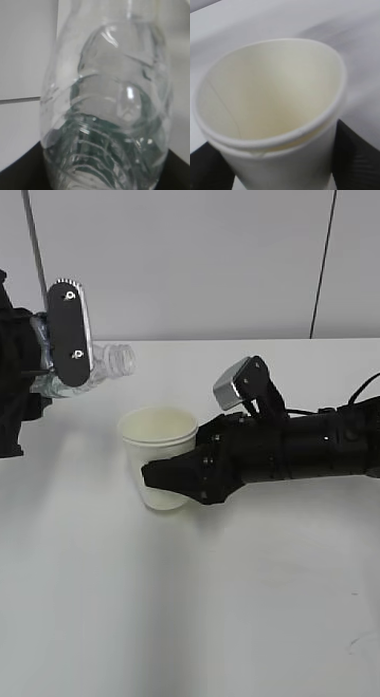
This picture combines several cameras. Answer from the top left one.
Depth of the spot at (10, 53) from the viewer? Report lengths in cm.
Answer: 34 centimeters.
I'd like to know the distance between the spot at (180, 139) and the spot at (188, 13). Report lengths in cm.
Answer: 14 centimeters.
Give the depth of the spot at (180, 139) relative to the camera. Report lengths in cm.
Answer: 23 centimeters.
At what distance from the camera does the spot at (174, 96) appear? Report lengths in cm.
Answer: 23 centimeters.
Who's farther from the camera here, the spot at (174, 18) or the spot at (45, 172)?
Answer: The spot at (174, 18).
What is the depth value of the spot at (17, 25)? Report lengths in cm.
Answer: 34 centimeters.
